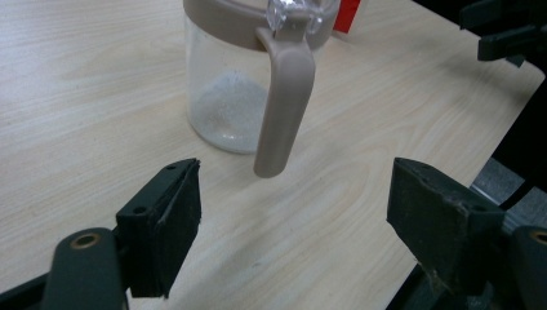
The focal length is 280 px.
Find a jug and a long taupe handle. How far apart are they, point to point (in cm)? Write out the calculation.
Jug: at (248, 97), depth ≈ 15.5 cm
Long taupe handle: at (290, 57), depth ≈ 11.0 cm
Offset in the image plane ≈ 2.2 cm
Depth offset = 15.5 − 11.0 = 4.5 cm
Total distance = √(offset in the image plane² + depth offset²) = √(2.2² + 4.5²) = 5.0 cm
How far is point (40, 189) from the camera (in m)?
0.146
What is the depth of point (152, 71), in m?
0.221
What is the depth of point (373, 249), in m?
0.164
